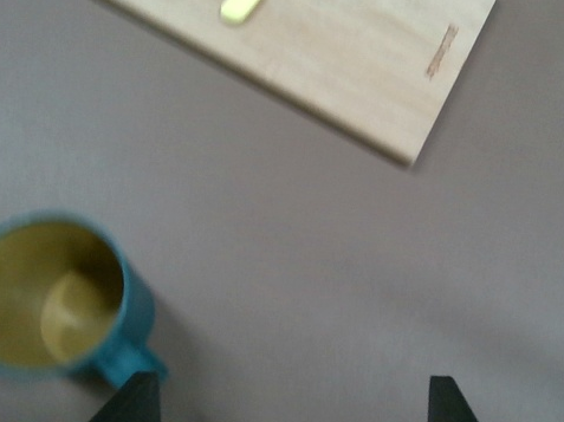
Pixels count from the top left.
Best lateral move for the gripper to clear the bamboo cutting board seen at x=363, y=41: left.
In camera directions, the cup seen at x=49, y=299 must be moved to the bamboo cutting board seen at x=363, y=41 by 22.5cm right, 21.8cm up and 10.2cm forward.
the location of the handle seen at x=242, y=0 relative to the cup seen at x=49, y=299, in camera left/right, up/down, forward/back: 11.8cm right, 24.9cm up and 8.8cm forward
